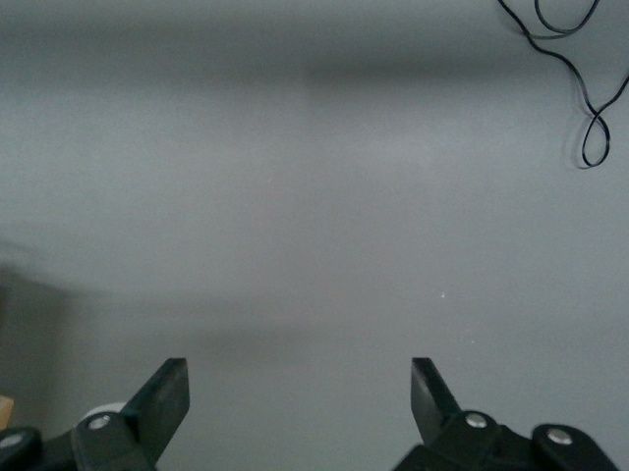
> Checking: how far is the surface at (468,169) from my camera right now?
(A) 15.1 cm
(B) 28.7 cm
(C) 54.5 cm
(C) 54.5 cm
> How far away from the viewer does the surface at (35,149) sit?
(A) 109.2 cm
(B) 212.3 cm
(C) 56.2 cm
(C) 56.2 cm
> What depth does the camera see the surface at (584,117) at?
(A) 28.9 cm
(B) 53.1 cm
(B) 53.1 cm
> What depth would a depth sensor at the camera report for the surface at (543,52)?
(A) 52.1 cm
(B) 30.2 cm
(A) 52.1 cm
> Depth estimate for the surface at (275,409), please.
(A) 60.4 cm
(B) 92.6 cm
(A) 60.4 cm
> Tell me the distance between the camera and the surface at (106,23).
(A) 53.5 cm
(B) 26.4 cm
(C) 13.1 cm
(A) 53.5 cm
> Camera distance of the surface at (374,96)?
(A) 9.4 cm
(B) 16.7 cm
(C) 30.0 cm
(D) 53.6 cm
(D) 53.6 cm
